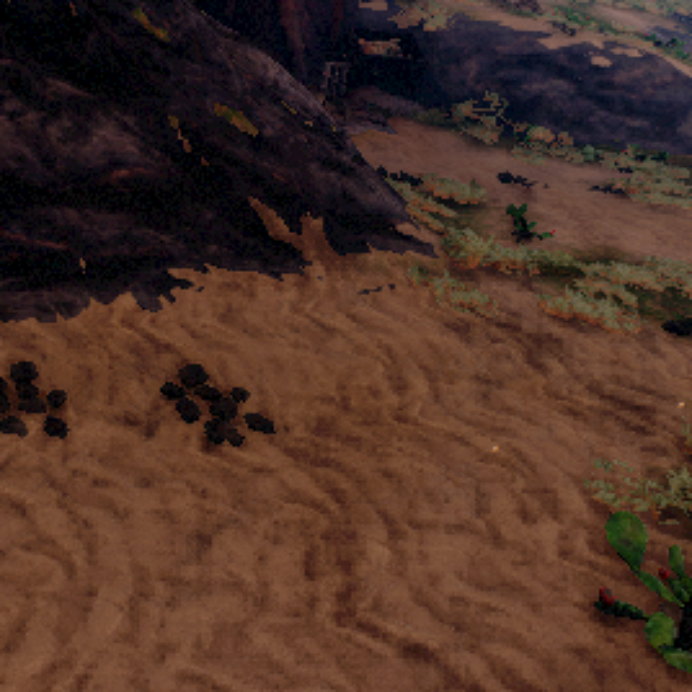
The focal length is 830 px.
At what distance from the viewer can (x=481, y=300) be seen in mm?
7699

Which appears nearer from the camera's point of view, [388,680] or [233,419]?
[388,680]

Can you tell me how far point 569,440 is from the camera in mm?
5818

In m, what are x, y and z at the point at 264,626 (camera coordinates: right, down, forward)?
(-0.37, 1.19, 3.63)

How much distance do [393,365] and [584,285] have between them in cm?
347

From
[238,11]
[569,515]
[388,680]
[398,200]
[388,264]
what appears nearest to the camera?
[388,680]

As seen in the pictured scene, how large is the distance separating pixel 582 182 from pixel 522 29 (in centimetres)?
607

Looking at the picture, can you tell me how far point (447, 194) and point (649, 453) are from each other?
21.7ft

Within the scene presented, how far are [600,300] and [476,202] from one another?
3.98 meters

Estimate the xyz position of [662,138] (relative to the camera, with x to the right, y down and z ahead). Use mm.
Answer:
(6417, -4413, 18226)

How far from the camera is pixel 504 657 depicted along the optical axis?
3811 millimetres

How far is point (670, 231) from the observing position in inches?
484

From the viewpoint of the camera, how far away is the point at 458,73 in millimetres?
18174

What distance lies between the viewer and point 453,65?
18.3 m

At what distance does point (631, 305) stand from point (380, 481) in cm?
481

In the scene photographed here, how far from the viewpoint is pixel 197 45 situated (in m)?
8.01

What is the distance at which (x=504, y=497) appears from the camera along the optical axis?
4.96 m

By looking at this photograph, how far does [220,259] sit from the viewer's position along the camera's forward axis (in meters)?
6.74

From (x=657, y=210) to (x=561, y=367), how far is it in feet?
24.6

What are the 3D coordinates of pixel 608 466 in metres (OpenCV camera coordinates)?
(1.58, 0.72, 5.58)

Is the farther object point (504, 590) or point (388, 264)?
point (388, 264)

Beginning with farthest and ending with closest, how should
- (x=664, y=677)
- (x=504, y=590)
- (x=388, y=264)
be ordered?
(x=388, y=264) > (x=504, y=590) > (x=664, y=677)

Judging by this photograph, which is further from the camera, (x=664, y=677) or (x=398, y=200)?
(x=398, y=200)
